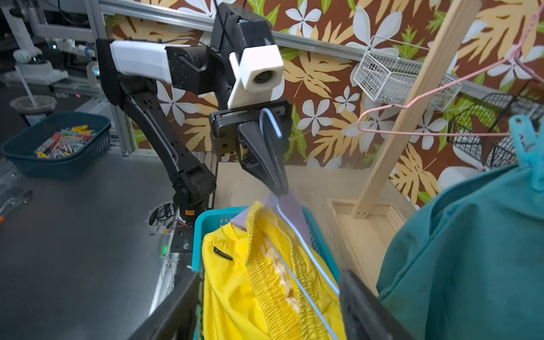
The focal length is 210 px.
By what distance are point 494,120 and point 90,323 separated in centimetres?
99.9

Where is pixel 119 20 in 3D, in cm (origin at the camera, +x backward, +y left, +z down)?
(-51.4, 39.4, -36.0)

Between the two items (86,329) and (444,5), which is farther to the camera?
(444,5)

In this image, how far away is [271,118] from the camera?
224 mm

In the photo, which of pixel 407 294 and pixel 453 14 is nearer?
pixel 407 294

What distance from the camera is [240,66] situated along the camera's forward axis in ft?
0.566

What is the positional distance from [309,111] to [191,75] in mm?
539

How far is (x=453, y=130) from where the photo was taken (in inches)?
26.34

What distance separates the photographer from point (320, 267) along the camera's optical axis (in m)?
0.352

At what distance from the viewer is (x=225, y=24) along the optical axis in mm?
252

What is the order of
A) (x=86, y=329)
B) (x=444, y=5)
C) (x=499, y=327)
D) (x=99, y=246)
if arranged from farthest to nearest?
(x=444, y=5)
(x=99, y=246)
(x=86, y=329)
(x=499, y=327)

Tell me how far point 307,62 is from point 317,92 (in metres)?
0.105

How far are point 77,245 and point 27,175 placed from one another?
0.282 m

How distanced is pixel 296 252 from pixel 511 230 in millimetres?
250

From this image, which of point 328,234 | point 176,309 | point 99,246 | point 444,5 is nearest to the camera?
point 176,309

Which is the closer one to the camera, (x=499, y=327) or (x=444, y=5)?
(x=499, y=327)

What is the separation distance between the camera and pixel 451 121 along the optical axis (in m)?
0.671

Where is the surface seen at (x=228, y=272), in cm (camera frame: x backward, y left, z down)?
(-33.9, 7.2, 15.6)

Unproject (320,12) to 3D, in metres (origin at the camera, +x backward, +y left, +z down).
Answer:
(-0.585, -0.141, -0.425)

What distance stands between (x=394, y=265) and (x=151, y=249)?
0.472 metres

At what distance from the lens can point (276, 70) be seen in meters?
0.176

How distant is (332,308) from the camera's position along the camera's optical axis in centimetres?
32.2

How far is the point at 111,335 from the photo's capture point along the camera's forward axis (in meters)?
0.343
